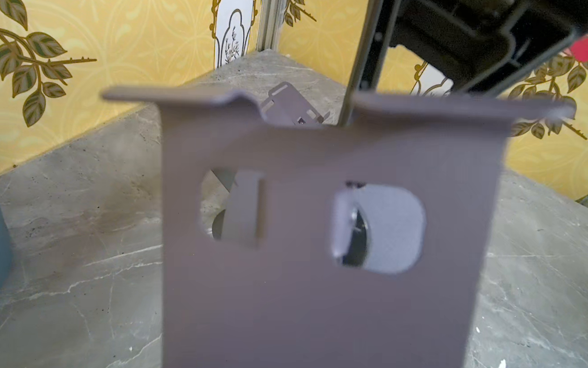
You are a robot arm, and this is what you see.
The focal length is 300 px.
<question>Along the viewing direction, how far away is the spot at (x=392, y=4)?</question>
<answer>10.7 centimetres</answer>
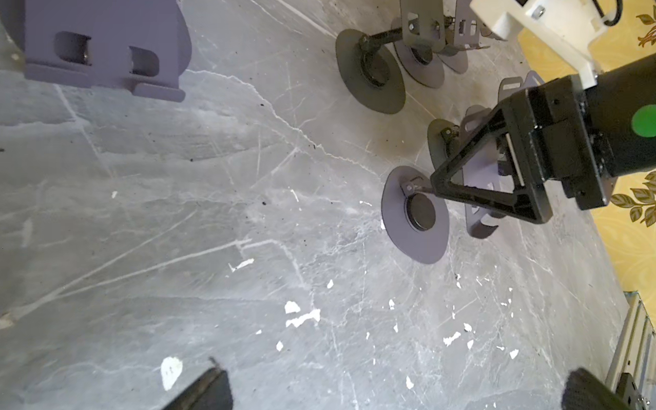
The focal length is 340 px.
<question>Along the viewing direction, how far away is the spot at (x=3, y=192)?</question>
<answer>17.2 centimetres</answer>
